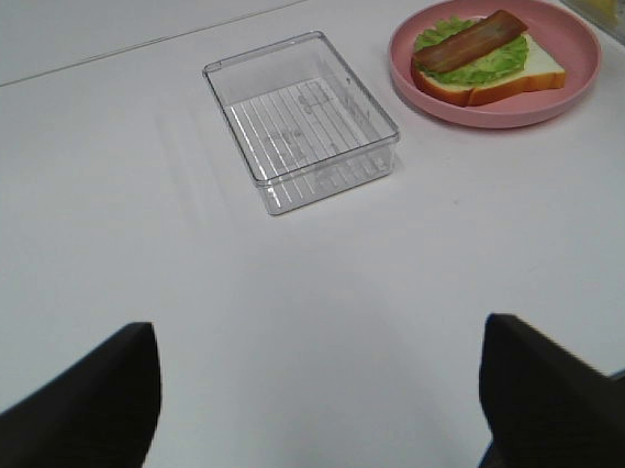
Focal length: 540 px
Question: Depth check: which is nearer the camera, the surface at [260, 454] or the surface at [334, 25]?
Answer: surface at [260, 454]

Question: closest to cam between the surface at [598, 275] and the surface at [291, 34]?
Answer: surface at [598, 275]

Question: The surface at [260, 454] is how far from the surface at [243, 219]? Answer in centimeters. Just the number.
Answer: 20.0

Question: So how much further back is the surface at [243, 219] than the surface at [415, 360], then? Answer in centimeters. Just the number.
Answer: 9.9

